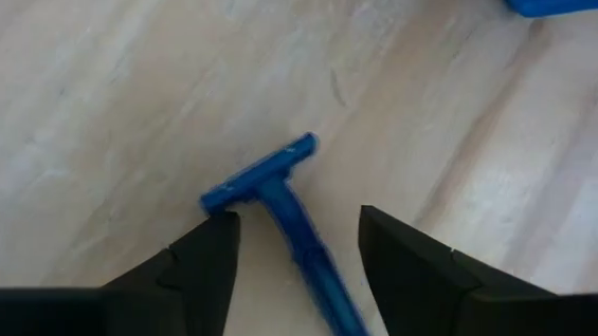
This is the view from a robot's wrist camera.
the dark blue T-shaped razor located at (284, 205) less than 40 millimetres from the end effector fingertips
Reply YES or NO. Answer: YES
